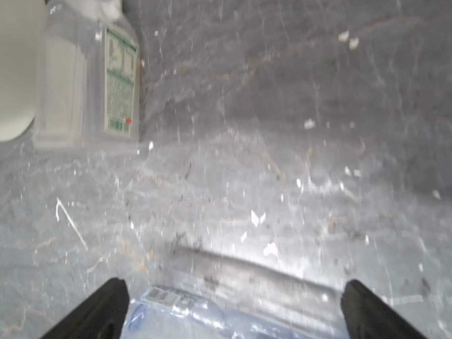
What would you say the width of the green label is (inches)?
1 in
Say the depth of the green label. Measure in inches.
7 in
